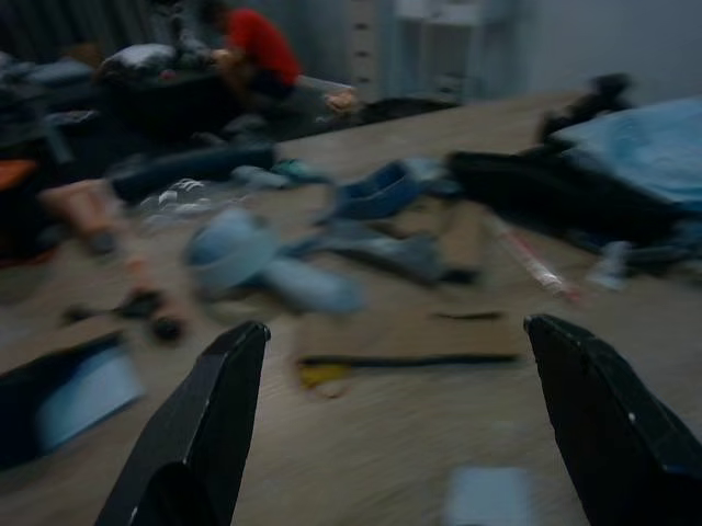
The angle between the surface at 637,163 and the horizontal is 17°.
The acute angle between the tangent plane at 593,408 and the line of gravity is 6°.
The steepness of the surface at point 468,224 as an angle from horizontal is 2°.
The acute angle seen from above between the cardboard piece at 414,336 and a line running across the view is 1°.
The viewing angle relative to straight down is 54°.
